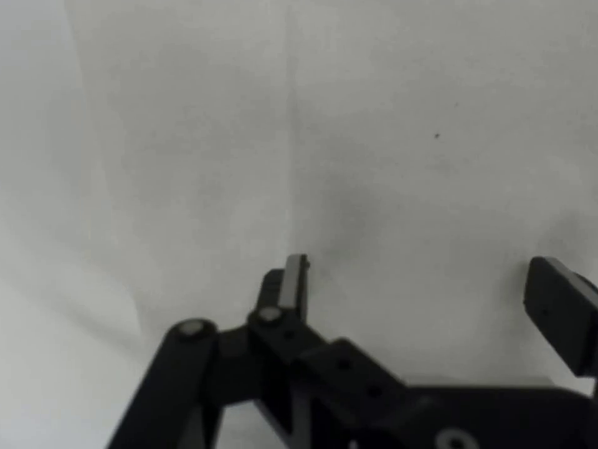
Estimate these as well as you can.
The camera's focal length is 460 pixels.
The spot at [182, 275] is more remote from the camera than the spot at [391, 121] by 0.023 m.
The spot at [425, 196] and the spot at [290, 428] are 0.092 m apart.
The spot at [425, 196] has a depth from the camera of 0.161 m.
